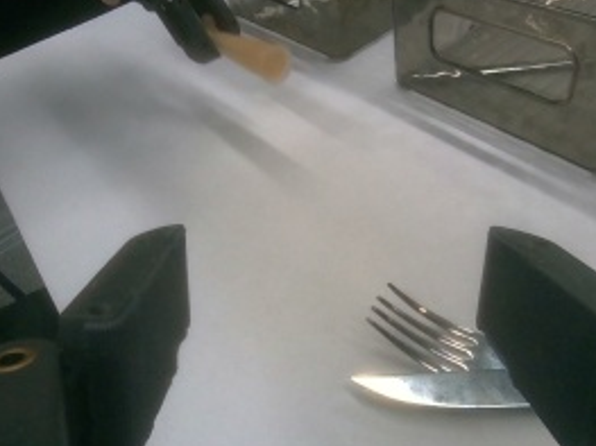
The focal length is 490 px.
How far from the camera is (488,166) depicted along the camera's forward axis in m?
0.262

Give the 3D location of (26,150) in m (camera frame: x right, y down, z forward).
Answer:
(-0.196, -0.052, 0.350)

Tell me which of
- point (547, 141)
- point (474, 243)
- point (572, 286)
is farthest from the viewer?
point (547, 141)

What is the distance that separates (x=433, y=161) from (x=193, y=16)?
16.3cm

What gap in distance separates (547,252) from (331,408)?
12.6 centimetres

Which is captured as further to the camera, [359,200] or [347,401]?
[359,200]

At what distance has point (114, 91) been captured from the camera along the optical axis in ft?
1.263

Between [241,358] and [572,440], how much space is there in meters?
0.153

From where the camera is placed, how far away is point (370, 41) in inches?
14.24

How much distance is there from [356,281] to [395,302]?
2.0 cm

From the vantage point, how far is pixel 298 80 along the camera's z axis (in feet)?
1.150

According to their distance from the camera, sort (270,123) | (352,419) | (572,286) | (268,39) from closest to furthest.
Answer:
(572,286) < (352,419) < (270,123) < (268,39)

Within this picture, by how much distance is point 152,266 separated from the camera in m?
0.080

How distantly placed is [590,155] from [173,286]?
8.90 inches

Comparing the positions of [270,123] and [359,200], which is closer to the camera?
[359,200]

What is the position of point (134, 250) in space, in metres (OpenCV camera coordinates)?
(-0.029, 0.005, 0.087)

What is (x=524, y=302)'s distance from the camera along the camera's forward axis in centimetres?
8.6

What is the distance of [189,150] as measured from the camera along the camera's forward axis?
1.039 feet

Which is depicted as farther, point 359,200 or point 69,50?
point 69,50

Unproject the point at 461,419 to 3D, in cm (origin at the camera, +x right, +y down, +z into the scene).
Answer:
(5.9, 7.2, 17.9)

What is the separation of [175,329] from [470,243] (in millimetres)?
175

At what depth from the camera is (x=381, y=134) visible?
0.969 ft

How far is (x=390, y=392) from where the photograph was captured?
0.187 meters
